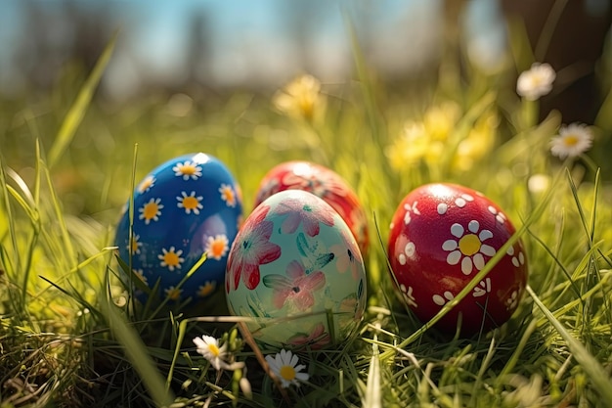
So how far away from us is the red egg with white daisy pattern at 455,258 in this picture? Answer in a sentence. The estimated depth of the red egg with white daisy pattern at 455,258 from the camera is 29.6cm.
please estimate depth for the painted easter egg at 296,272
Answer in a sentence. Measured from the camera, the painted easter egg at 296,272 is 28.7cm away.
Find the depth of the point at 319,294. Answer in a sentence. From where the picture was taken, the point at 319,294 is about 28.8cm away.
